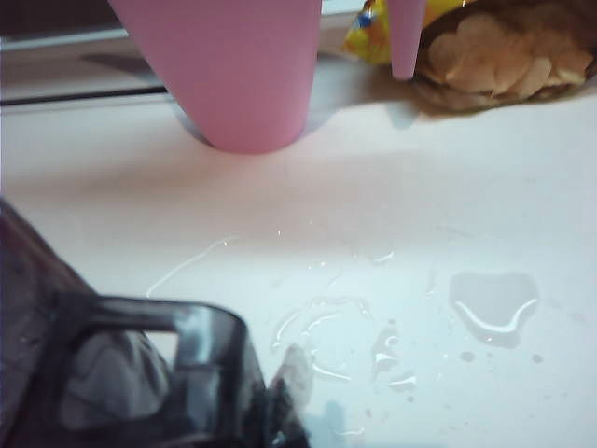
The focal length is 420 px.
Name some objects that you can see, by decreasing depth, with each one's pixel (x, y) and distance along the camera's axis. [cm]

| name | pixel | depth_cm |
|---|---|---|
| potato chip | [447, 51] | 32.3 |
| potato chip | [476, 74] | 32.1 |
| yellow chip bag | [367, 38] | 31.5 |
| potato chip | [482, 29] | 31.5 |
| potato chip | [513, 60] | 31.2 |
| potato chip | [548, 43] | 31.1 |
| potato chip | [571, 66] | 30.5 |
| potato chip | [539, 70] | 30.3 |
| pink plastic pitcher | [242, 70] | 25.9 |
| pink plastic pitcher | [406, 17] | 23.8 |

